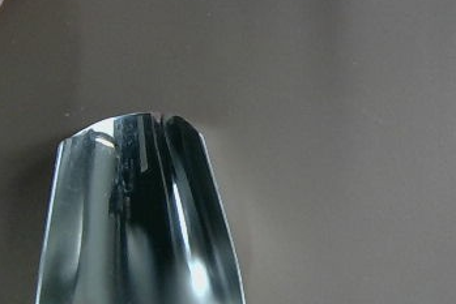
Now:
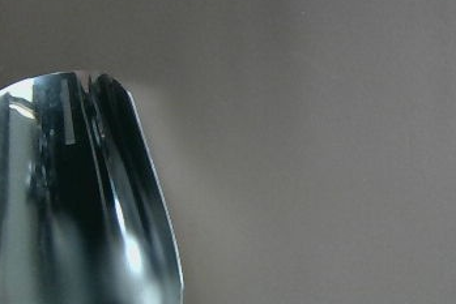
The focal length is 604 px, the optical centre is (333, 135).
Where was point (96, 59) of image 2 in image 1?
[168, 102]
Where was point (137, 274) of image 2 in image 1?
[200, 299]
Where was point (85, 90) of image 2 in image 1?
[159, 129]
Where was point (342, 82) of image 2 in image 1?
[389, 127]
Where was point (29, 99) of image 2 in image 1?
[111, 135]
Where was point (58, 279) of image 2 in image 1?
[130, 302]
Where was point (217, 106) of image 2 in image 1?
[275, 146]
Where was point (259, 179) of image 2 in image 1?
[311, 214]
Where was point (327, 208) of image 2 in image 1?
[372, 242]
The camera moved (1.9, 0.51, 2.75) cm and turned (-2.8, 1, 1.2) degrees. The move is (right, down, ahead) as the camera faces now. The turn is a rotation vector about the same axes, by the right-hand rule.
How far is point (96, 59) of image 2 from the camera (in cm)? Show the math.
In image 1: (168, 102)
Lens distortion: small
With the camera's turn undone = (168, 102) rotated by (2.8, -1, -1.2) degrees = (155, 76)
Parallax in x = 155 - 96 = 59 px
Pixels from centre = 155 - 333 = -178 px
Depth = (focal length · move right - pixels from centre · move ahead) / parallax = (604 · 1.9 - (-178) · 2.75) / 59 = (1147.6 - (-489.5)) / 59 = 1637.1 / 59 = 27.7 cm
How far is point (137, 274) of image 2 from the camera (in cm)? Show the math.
In image 1: (200, 299)
Lens distortion: small
With the camera's turn undone = (200, 299) rotated by (2.8, -1, -1.2) degrees = (194, 271)
Parallax in x = 194 - 137 = 57 px
Pixels from centre = 194 - 333 = -139 px
Depth = (focal length · move right - pixels from centre · move ahead) / parallax = (604 · 1.9 - (-139) · 2.75) / 57 = (1147.6 - (-382.25)) / 57 = 1529.85 / 57 = 26.8 cm
